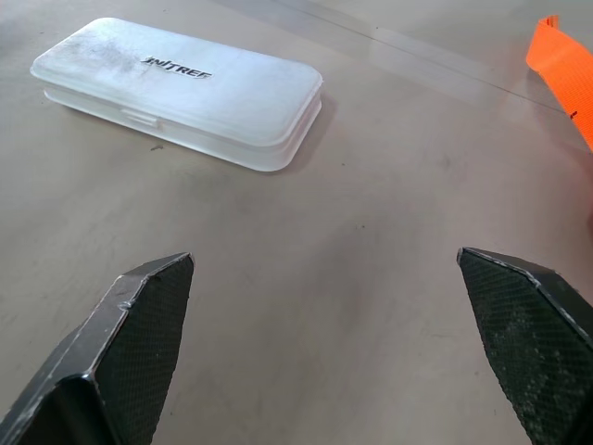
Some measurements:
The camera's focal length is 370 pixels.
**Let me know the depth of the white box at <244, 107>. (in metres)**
~0.190m

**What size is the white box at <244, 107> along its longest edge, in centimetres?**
~15.6cm

